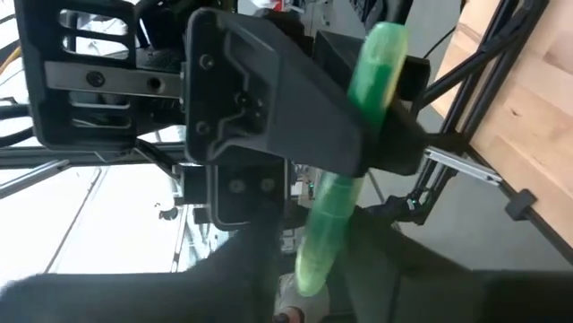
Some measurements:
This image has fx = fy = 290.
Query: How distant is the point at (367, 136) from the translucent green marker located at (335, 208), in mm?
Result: The distance is about 27 mm.
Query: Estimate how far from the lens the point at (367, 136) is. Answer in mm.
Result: It's roughly 64 mm from the lens.
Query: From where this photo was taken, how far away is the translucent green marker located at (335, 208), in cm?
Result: Its depth is about 8.3 cm.
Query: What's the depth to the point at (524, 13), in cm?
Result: 46.6 cm from the camera.
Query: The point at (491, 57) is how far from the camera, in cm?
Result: That's 49.4 cm.
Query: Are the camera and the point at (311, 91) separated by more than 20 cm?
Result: No.
